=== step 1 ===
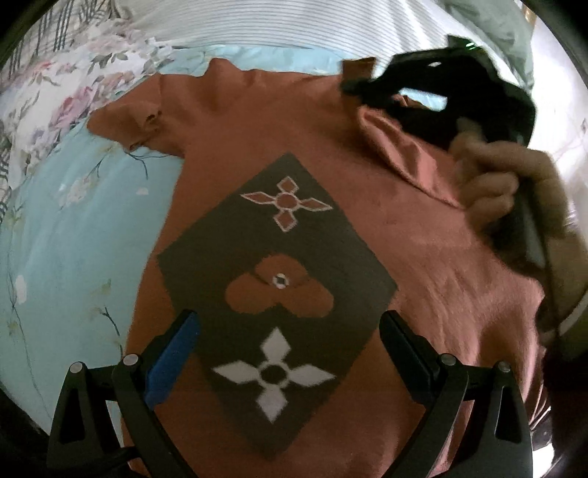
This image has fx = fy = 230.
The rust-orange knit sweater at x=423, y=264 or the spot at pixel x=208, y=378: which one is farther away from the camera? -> rust-orange knit sweater at x=423, y=264
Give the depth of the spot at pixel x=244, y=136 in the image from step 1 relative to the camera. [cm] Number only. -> 21.9
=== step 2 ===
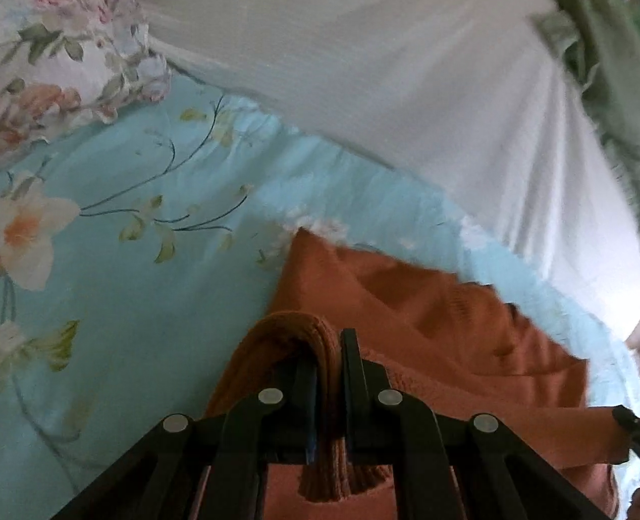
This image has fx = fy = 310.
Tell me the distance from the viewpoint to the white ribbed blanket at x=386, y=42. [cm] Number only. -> 30.2
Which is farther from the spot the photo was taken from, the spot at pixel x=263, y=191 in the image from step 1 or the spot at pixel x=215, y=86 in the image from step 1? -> spot at pixel x=215, y=86 in the image from step 1
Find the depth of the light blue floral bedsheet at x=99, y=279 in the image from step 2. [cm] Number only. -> 17.0
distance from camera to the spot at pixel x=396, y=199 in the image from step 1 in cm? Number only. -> 19.8
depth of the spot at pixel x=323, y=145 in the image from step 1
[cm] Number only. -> 22.3
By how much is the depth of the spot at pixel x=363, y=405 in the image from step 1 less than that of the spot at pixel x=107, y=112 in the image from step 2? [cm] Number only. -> 12.3
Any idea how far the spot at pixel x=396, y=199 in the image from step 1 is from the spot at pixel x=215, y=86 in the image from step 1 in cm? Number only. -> 27.1
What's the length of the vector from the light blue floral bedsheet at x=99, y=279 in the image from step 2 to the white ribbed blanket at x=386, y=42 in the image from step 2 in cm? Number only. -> 37.9
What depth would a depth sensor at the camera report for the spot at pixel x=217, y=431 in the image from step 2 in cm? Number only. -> 7.0
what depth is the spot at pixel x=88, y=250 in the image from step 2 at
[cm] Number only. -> 17.6
